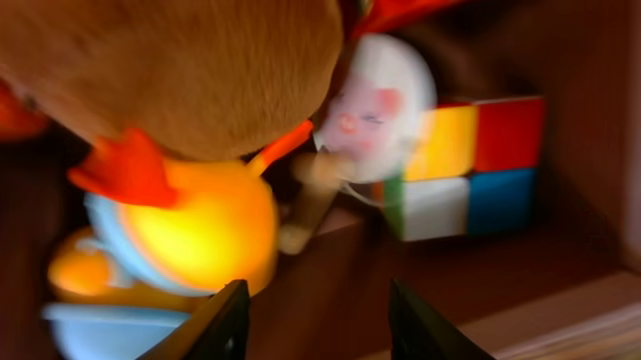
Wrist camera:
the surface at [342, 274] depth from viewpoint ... 138 mm
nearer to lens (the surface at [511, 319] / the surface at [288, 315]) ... the surface at [511, 319]
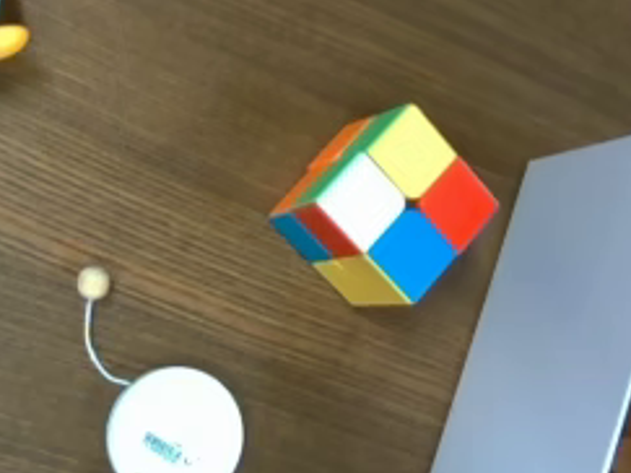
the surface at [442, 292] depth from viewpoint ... 351 mm
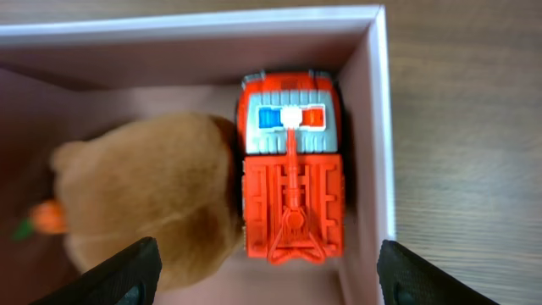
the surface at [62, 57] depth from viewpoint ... 134 mm
